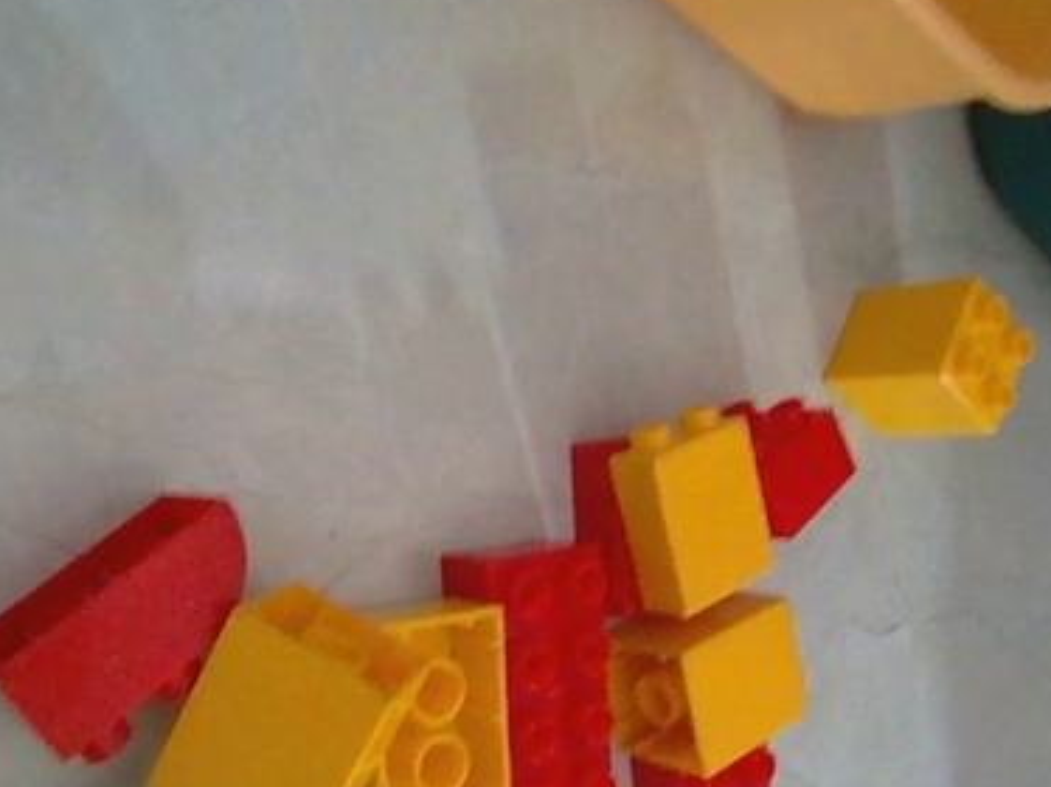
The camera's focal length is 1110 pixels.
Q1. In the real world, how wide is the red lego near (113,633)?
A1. 4.4 centimeters.

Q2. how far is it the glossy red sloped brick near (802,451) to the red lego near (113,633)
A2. 17.1 centimeters.

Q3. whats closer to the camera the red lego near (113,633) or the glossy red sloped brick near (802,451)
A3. The red lego.

